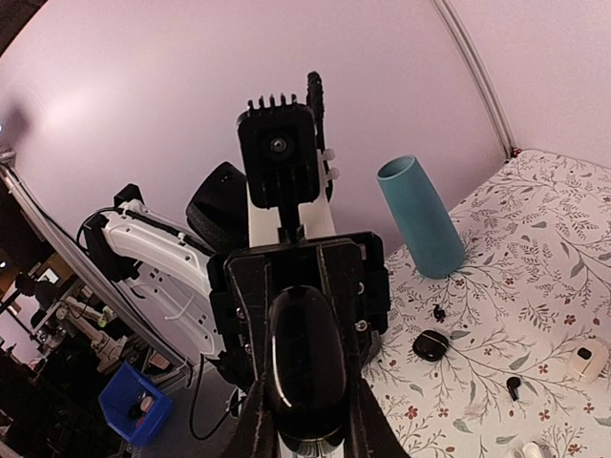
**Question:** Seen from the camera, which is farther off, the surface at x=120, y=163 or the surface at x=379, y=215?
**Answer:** surface at x=379, y=215

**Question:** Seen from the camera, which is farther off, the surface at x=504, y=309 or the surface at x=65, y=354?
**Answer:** surface at x=65, y=354

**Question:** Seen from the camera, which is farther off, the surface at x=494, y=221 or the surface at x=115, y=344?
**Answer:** surface at x=115, y=344

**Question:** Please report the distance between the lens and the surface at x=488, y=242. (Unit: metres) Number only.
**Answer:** 0.534

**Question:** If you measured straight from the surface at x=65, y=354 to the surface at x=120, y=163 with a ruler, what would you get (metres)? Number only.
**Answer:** 3.341

